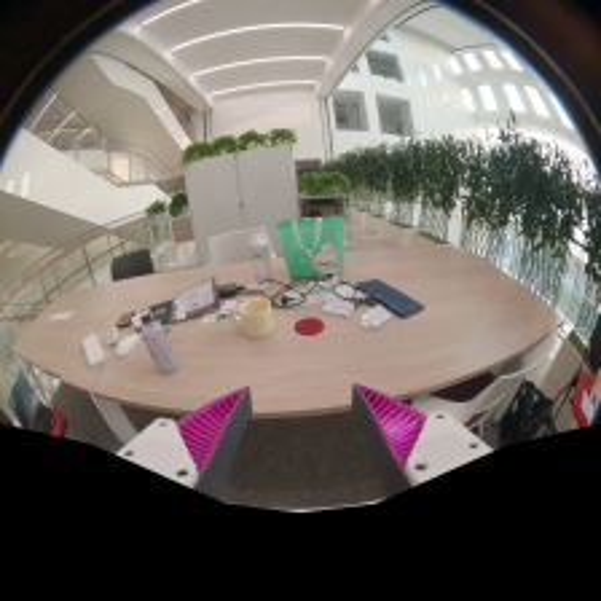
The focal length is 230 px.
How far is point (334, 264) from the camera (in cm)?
97.7
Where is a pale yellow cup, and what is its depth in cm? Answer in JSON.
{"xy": [256, 317], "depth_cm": 63.7}
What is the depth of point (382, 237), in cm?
388.3
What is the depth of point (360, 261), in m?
1.186
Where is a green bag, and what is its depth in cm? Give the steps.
Pixel: (312, 248)
Opposite edges: (281, 249), (340, 245)
Size in the image = √((340 − 281)² + (249 − 245)²) = 59 px
True size ≈ 25.2 cm
Depth = focal length × true size / size in the image = 230 × 25.2 / 59 = 98.2 cm
